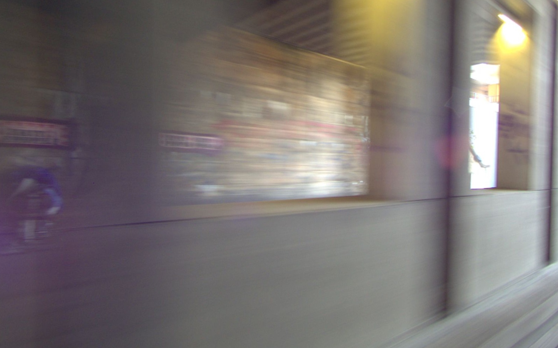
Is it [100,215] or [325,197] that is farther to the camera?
[100,215]

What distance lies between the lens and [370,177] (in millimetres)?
3182

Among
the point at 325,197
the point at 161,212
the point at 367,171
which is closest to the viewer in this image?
the point at 325,197

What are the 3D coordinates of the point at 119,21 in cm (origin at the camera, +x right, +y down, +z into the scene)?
(-70, -65, 165)

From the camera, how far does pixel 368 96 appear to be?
3196 millimetres

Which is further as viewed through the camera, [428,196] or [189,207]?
[189,207]

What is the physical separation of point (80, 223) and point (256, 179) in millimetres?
4162

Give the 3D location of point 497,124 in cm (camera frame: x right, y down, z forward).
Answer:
(316, -69, 525)

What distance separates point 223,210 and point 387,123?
667 centimetres

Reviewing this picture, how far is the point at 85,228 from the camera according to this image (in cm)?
714

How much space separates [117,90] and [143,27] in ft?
21.7

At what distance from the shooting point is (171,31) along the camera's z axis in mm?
1728

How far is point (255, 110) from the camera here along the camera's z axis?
9.73m

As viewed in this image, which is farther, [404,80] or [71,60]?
[404,80]

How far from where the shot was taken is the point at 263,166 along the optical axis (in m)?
9.93

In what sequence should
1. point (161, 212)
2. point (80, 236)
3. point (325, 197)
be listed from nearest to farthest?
point (325, 197)
point (80, 236)
point (161, 212)

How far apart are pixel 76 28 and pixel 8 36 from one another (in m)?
0.24

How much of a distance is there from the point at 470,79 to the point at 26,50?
3.58 m

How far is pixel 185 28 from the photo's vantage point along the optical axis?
169 centimetres

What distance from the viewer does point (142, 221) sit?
25.9 ft

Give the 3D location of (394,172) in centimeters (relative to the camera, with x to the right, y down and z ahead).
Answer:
(94, -1, 301)

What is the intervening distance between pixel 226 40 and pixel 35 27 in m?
0.76

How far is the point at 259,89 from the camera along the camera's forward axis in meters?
9.77
